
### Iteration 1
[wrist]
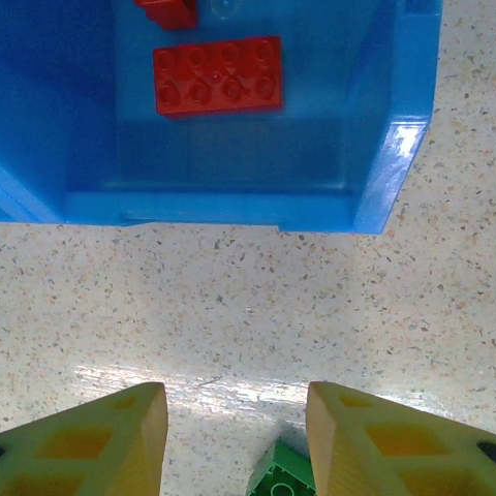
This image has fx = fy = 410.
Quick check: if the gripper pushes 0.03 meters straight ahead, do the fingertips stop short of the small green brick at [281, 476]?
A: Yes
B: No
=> A
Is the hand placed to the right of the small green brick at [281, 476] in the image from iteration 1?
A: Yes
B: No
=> B

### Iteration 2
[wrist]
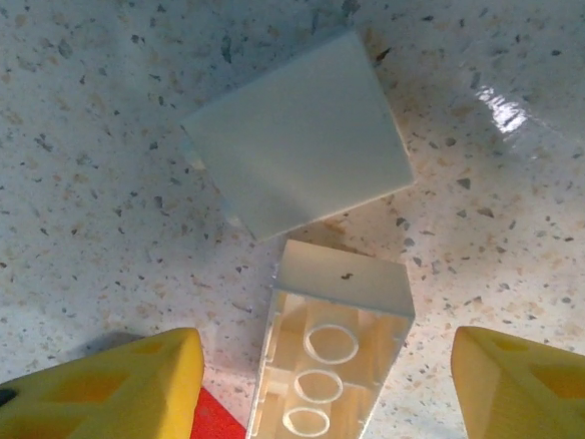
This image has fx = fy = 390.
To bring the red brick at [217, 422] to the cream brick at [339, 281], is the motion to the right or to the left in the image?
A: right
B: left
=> A
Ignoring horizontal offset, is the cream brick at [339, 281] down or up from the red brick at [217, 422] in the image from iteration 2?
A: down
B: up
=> B
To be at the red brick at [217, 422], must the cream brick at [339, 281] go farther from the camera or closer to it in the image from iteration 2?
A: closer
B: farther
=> B
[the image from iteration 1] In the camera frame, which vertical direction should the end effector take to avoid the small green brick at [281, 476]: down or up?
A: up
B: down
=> A
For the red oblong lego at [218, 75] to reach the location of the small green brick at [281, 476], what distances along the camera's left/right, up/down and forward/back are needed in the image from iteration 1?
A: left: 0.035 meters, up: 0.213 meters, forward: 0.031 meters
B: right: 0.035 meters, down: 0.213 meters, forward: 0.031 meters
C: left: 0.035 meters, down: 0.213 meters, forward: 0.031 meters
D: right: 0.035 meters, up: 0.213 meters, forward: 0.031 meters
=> B
